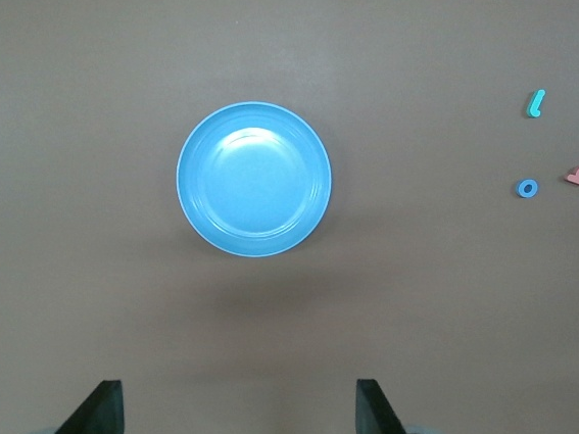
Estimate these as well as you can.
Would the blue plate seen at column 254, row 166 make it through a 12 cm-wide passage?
No.
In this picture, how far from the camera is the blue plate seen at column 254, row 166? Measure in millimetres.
516
